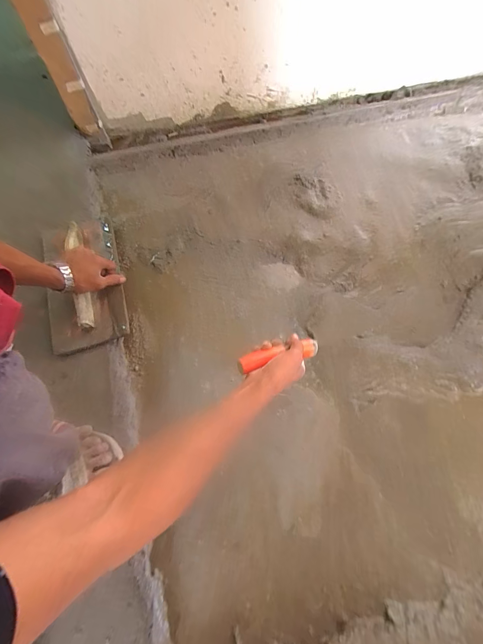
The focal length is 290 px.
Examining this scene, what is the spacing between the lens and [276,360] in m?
0.44

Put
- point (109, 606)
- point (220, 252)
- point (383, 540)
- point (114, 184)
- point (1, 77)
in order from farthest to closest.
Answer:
point (1, 77)
point (114, 184)
point (220, 252)
point (383, 540)
point (109, 606)

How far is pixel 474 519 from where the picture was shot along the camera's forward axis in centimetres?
46.7

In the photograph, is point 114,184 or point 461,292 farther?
point 114,184

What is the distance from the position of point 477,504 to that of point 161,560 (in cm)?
51.2

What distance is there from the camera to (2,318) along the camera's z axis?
24.1 cm

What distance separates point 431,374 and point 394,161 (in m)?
0.61

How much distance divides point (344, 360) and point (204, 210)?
0.52 meters

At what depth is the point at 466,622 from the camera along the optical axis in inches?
15.47

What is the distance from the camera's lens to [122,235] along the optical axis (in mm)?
757

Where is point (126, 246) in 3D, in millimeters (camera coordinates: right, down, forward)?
(-289, -188, 740)

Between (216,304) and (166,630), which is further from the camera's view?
(216,304)

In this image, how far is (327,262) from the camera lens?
696 millimetres

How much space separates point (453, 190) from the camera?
0.76 metres

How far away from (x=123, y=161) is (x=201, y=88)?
0.35 meters

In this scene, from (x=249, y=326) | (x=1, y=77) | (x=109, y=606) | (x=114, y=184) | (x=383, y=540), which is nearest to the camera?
(x=109, y=606)

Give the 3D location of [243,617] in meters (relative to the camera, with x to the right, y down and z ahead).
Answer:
(0.002, 0.427, 0.426)

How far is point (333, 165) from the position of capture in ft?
2.72

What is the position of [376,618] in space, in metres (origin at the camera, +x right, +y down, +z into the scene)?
(0.189, 0.418, 0.414)

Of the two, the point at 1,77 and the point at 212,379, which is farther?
the point at 1,77

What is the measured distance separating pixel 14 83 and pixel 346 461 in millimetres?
1897

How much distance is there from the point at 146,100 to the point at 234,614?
1.28 metres

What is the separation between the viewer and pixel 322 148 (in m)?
0.88
